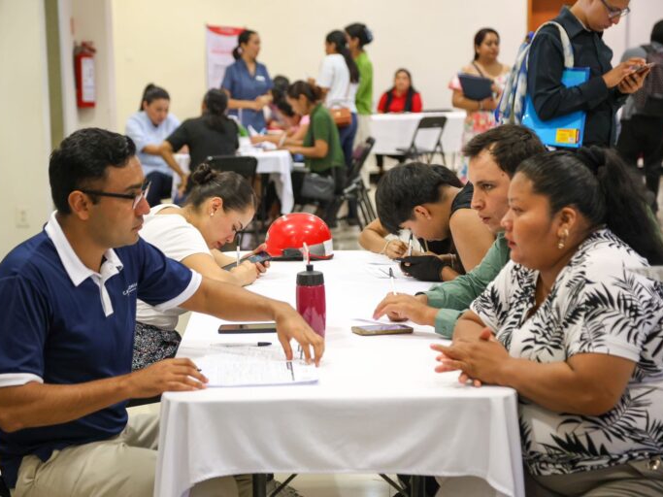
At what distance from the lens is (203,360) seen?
206 cm

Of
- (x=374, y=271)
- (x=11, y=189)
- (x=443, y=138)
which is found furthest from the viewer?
(x=443, y=138)

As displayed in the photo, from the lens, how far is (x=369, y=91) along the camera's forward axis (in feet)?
31.8

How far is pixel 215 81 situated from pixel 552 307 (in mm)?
10951

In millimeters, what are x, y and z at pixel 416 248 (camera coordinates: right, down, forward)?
(344, -2, 3640)

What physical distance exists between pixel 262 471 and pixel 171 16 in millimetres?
11075

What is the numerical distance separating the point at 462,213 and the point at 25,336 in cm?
146

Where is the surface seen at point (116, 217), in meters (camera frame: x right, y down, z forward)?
(-0.47, -0.07, 1.99)

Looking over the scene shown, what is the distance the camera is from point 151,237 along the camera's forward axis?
2.83m

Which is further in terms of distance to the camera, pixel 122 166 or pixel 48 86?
pixel 48 86

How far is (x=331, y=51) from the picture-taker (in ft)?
29.1

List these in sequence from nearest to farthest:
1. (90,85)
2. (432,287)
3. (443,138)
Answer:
(432,287) → (90,85) → (443,138)

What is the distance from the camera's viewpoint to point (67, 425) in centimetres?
198

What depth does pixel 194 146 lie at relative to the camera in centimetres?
734

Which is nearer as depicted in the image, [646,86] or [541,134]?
[541,134]

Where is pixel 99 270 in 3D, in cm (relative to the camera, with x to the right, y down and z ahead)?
(-52, 5, 204)

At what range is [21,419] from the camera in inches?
71.3

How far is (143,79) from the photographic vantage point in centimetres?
1207

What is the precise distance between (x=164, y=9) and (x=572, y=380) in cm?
1125

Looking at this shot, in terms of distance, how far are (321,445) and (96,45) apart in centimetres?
680

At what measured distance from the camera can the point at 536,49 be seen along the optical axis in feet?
11.2

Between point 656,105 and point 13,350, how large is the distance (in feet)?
25.0

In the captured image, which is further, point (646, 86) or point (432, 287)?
point (646, 86)
